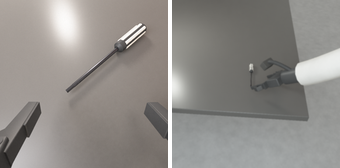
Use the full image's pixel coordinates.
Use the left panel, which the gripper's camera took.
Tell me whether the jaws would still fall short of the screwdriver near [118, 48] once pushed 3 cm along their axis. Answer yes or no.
Yes
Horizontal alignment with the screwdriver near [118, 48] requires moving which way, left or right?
Right
